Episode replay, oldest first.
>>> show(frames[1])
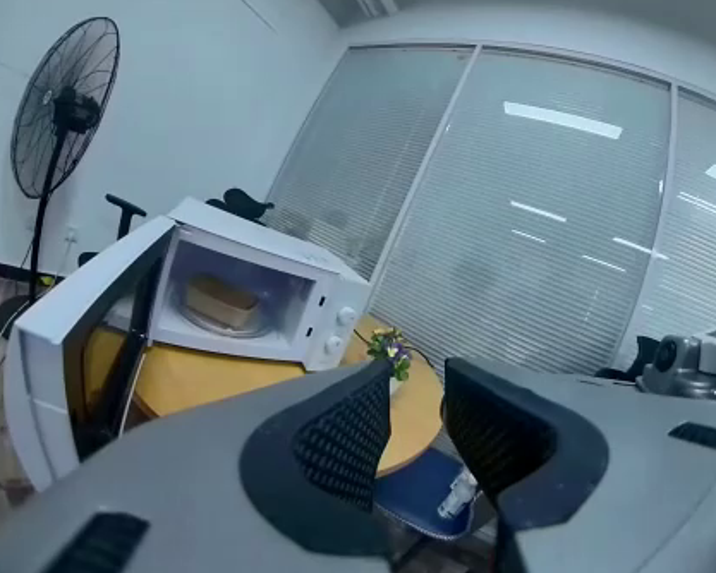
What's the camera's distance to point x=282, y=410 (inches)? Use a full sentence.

Point x=282, y=410 is at a depth of 3.2 inches.

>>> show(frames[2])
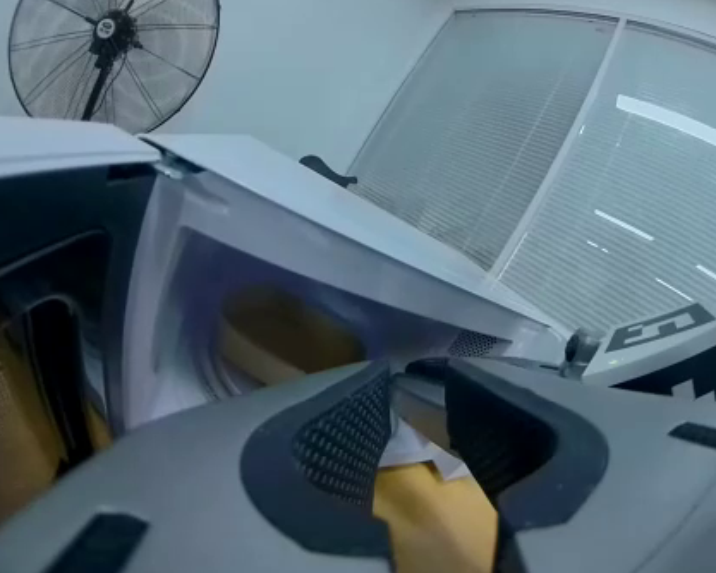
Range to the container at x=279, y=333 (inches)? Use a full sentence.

Along the camera's viewing axis, the container at x=279, y=333 is 11.0 inches out.

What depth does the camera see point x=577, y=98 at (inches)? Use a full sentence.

Point x=577, y=98 sits 23.8 inches from the camera.

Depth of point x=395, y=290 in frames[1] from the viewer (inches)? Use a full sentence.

Relative to the camera, point x=395, y=290 in frames[1] sits at a depth of 47.3 inches.

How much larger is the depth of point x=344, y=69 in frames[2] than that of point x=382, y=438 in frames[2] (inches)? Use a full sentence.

The extra depth of point x=344, y=69 in frames[2] over point x=382, y=438 in frames[2] is 41.1 inches.

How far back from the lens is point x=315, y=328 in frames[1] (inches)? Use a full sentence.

From where the picture was taken, point x=315, y=328 in frames[1] is about 24.0 inches away.

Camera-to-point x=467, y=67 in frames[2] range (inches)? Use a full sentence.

The estimated depth of point x=467, y=67 in frames[2] from the camera is 37.7 inches.

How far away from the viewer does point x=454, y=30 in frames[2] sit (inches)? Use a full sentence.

The distance between the lens and point x=454, y=30 in frames[2] is 40.2 inches.

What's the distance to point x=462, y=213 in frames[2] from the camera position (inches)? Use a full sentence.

Point x=462, y=213 in frames[2] has a depth from the camera of 37.9 inches.

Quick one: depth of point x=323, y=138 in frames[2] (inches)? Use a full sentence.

Measured from the camera, point x=323, y=138 in frames[2] is 52.4 inches away.

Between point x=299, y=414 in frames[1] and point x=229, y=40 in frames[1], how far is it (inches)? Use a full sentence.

The actual distance between point x=229, y=40 in frames[1] and point x=299, y=414 in frames[1] is close to 80.8 inches.

